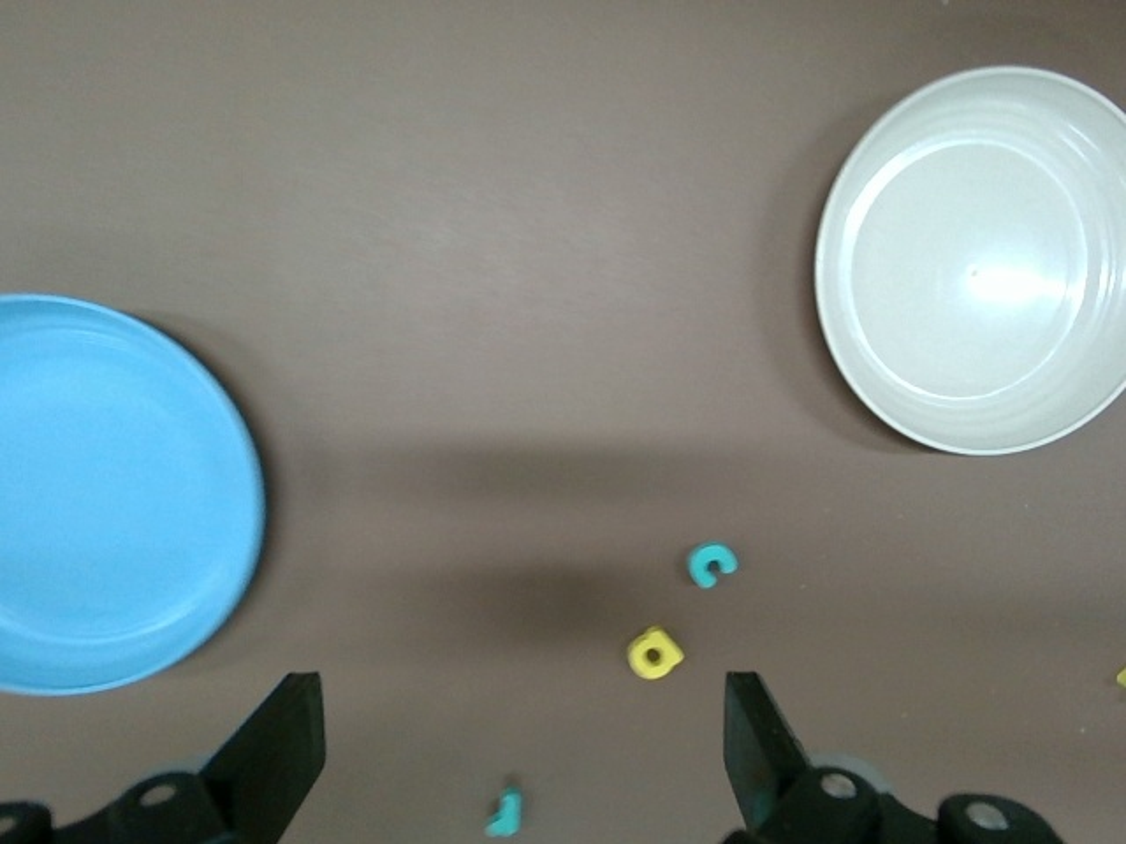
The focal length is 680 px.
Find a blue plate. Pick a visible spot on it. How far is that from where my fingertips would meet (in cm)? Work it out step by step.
Where the fingertips would meet: pixel (525, 687), depth ≈ 16.4 cm
Blue plate: pixel (131, 473), depth ≈ 34.9 cm
Forward = object depth - fingertip depth = 34.9 - 16.4 = 18.5 cm
Right of the fingertips ≈ -21.5 cm
Down from the fingertips ≈ -3.9 cm
Distance = √(forward² + right² + down²) = √(18.5² + (-21.5)² + (-3.9)²) = 28.6 cm
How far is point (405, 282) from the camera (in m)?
0.355
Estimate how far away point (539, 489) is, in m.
0.374
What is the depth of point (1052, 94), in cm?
34.8
